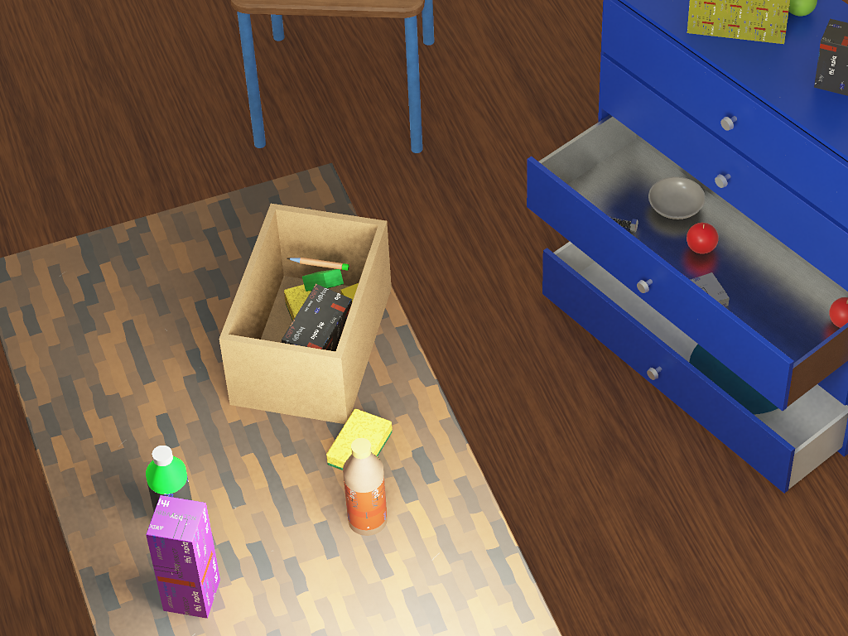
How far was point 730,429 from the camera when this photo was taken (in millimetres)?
4514

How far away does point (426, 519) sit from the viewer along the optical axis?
338.4 centimetres

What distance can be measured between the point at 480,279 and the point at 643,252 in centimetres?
67.3

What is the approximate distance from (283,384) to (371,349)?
0.667ft

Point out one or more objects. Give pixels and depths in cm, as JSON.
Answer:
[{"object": "bottle", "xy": [364, 489], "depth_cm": 327.4}, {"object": "box", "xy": [183, 556], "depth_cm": 315.6}]

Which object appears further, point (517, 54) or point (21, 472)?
point (517, 54)

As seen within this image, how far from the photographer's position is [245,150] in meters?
5.20

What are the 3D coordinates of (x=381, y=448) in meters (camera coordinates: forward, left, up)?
(3.470, 0.069, -0.210)

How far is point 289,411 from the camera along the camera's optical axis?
3.52 meters

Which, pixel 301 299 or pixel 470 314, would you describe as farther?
pixel 470 314

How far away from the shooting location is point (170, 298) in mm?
3698

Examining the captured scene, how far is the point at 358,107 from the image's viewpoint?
17.323 feet

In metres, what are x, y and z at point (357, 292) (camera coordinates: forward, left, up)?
(3.468, 0.107, 0.041)

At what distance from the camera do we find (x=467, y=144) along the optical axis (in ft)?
17.01

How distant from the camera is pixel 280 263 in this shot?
368.1 cm

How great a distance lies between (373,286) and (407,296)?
52.86 inches

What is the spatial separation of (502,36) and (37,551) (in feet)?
6.00

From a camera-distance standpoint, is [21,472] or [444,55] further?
[444,55]
